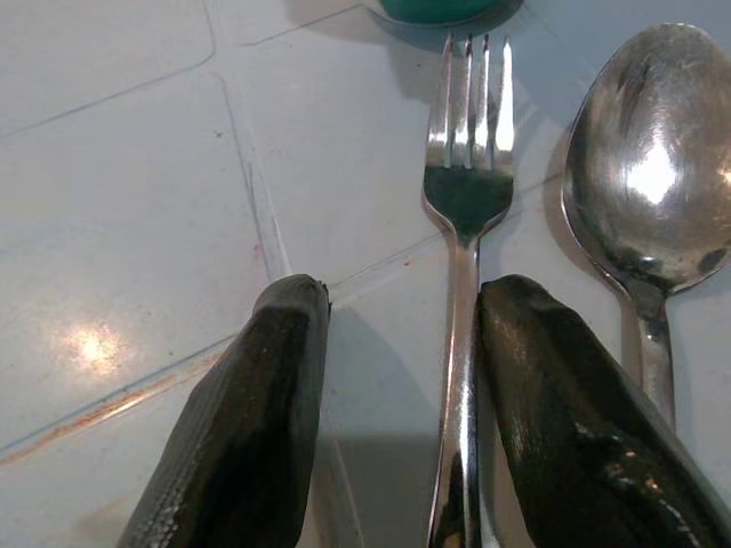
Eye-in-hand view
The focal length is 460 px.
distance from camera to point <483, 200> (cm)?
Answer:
11.3 cm
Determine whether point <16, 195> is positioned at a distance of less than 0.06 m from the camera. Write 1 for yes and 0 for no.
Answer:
0
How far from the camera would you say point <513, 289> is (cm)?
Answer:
9.3 cm
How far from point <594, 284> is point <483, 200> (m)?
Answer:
0.032 m
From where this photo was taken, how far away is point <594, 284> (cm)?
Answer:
10.7 cm
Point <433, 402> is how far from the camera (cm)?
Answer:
9.5 cm
